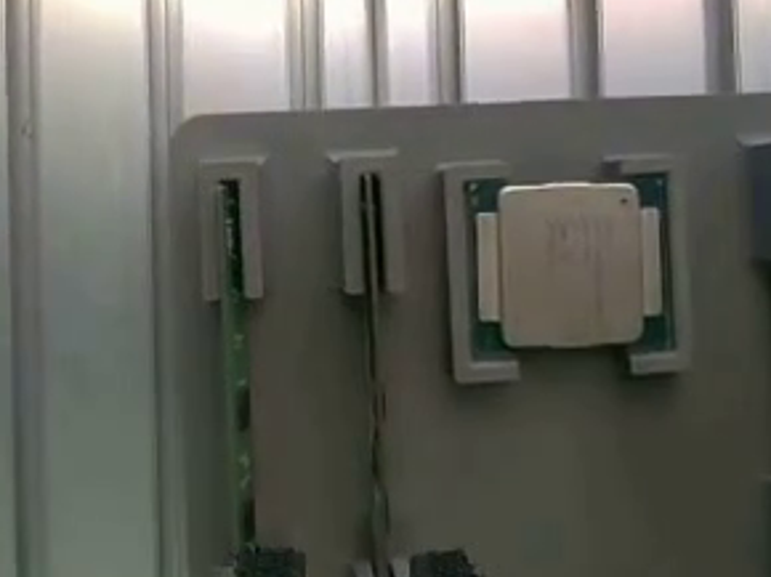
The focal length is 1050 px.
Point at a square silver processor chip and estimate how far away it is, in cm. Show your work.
Pixel: (570, 245)
Edges: (570, 184), (570, 346)
Size in pixels = 346 − 184 = 162 px
Real size ≈ 4.3 cm
Distance from the camera = focal length × real size / size in pixels = 1050 × 4.3 / 162 = 27.9 cm
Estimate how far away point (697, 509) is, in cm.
28.9
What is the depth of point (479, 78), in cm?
29.9
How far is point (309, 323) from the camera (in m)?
0.286
